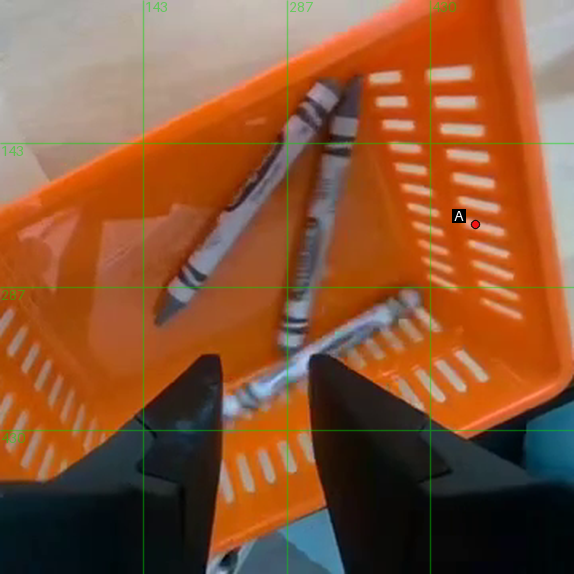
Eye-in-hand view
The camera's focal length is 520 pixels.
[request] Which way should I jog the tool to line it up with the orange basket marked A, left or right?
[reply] right
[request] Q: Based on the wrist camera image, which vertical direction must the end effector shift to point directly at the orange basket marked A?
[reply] up
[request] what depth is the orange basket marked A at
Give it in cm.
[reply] 14.0
